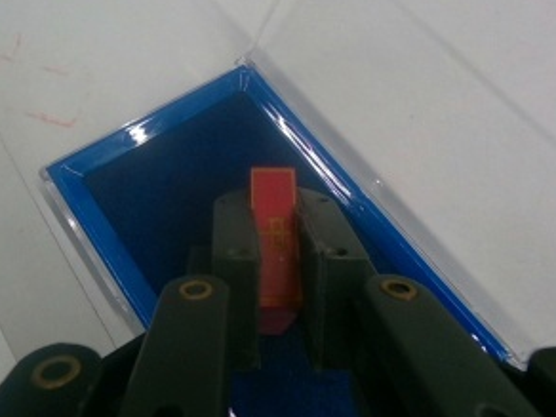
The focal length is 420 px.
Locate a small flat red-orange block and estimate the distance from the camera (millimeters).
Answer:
(275, 223), 96 millimeters

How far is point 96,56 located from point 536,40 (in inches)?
8.20

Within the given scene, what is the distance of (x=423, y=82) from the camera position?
19.0 centimetres

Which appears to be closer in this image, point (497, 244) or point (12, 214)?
point (12, 214)

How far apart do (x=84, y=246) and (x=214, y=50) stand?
102 millimetres

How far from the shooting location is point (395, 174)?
0.554ft

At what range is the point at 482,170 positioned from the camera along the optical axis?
17.8 cm

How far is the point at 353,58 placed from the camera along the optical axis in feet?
0.62

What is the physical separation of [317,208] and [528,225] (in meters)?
0.12

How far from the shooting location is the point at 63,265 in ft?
0.43

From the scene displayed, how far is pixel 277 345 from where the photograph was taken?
11.0cm

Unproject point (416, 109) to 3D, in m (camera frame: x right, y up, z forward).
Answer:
(0.059, 0.043, 0.184)

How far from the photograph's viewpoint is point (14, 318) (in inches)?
4.80

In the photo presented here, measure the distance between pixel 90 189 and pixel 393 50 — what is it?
0.15 m

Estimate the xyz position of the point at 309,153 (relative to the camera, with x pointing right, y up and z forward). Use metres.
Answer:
(0.010, 0.019, 0.145)

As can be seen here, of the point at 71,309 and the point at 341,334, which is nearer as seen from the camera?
the point at 341,334

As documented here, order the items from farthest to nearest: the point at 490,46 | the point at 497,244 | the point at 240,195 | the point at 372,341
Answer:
the point at 490,46 > the point at 497,244 > the point at 240,195 > the point at 372,341

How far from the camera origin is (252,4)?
0.19 m
